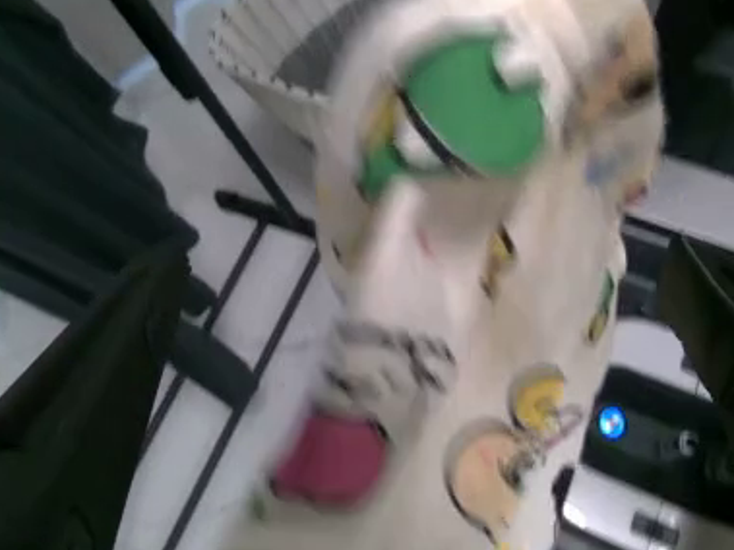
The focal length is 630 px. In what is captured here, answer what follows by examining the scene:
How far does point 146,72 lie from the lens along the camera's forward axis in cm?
155.0

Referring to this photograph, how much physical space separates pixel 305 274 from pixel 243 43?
457mm

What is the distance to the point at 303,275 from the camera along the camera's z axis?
49.30 inches

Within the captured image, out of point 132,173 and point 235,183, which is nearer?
point 132,173

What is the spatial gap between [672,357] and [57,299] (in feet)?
1.738

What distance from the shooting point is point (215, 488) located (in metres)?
1.133

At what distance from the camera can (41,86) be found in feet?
2.321

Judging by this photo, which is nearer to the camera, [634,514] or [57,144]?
[634,514]

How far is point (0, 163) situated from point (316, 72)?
2.237 ft

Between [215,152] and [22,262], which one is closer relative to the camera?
[22,262]

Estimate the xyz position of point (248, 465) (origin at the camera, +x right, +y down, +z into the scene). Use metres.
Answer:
(-0.212, 0.347, 1.139)

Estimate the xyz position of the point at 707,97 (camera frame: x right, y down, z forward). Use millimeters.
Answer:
(244, -126, 444)

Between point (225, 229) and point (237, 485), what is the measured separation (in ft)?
1.703

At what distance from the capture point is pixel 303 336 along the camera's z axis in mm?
1212

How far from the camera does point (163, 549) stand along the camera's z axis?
1.112m

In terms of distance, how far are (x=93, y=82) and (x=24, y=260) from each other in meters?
0.491

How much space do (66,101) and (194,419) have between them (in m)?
0.645

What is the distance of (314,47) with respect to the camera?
1.093 metres

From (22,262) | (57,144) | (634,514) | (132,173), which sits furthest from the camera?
(132,173)

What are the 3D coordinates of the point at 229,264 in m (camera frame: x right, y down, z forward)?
(-0.281, -0.019, 1.301)

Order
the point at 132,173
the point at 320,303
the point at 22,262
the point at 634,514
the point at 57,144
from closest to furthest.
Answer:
1. the point at 634,514
2. the point at 22,262
3. the point at 57,144
4. the point at 132,173
5. the point at 320,303

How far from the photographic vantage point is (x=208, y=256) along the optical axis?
1318 millimetres

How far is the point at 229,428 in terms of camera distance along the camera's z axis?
1169mm
